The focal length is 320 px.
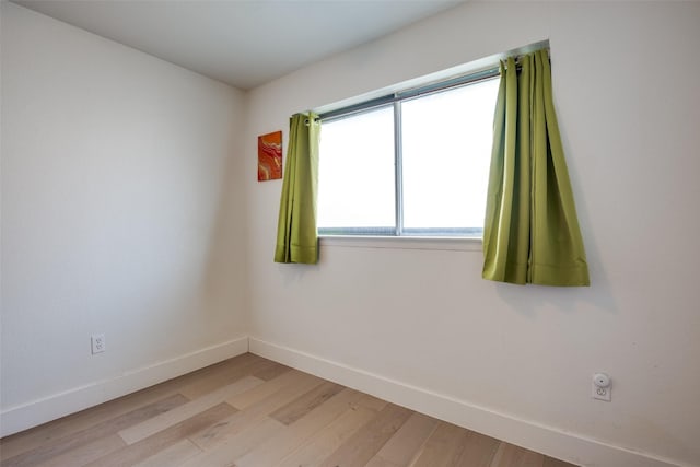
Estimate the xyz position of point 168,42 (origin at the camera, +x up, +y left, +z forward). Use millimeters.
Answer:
(1259, 1191, 2131)

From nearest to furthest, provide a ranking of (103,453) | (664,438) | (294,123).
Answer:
(664,438) → (103,453) → (294,123)

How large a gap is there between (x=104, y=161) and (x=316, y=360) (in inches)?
77.4

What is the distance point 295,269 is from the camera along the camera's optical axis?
2.58 m

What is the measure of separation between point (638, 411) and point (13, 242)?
3.13 metres

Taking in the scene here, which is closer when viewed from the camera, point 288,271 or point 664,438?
point 664,438

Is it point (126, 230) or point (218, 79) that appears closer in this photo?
point (126, 230)

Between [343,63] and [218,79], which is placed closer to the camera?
[343,63]

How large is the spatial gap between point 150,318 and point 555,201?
8.59 feet

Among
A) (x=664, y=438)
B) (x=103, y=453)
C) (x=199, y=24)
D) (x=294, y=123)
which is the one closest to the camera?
(x=664, y=438)

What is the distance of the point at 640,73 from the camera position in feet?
4.43

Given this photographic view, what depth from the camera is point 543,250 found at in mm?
1472

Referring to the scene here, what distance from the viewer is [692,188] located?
1.26 metres

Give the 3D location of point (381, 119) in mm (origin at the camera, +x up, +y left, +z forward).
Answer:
(783, -215, 2230)

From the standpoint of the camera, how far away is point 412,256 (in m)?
1.96

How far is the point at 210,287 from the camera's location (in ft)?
8.85

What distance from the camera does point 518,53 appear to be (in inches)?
64.2

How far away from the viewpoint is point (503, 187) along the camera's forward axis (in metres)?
1.60

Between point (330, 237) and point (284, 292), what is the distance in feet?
2.22

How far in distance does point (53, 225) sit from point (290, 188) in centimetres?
143

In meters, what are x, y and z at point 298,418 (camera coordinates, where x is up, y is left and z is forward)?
(-1.06, 0.30, 1.86)

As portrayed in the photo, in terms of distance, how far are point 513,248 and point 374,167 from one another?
107cm

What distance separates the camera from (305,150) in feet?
8.07
